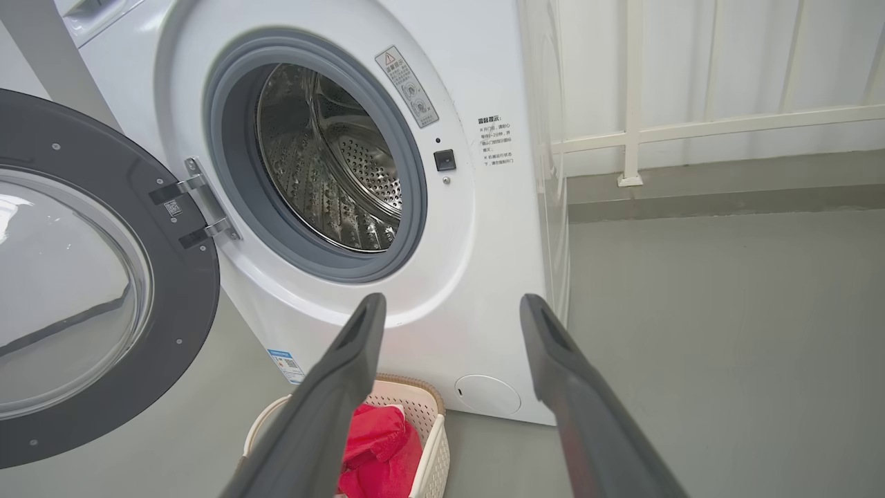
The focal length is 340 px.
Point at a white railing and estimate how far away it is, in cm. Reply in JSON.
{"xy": [788, 118], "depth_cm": 81.7}
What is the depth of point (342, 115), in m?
0.677
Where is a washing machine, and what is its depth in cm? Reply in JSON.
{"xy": [330, 170], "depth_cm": 74.7}
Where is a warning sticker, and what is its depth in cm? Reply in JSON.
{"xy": [388, 59], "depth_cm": 32.7}
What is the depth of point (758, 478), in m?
0.405
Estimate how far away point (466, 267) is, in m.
0.407
